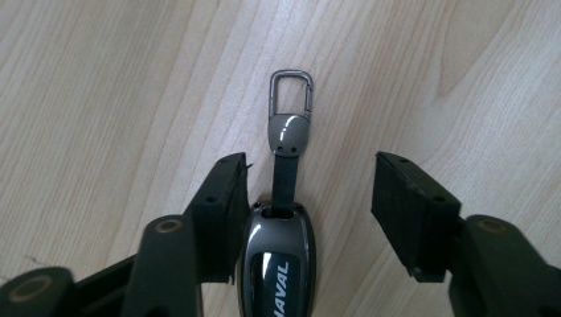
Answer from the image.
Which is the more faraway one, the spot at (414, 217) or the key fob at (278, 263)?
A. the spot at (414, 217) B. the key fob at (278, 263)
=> B
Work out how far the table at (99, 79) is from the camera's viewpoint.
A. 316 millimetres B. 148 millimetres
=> B
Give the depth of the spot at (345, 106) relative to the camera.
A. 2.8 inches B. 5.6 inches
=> B
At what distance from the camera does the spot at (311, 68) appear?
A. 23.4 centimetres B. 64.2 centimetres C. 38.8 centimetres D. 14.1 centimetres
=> D
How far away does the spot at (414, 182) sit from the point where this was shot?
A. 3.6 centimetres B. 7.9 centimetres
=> B
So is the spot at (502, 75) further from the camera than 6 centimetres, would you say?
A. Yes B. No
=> A
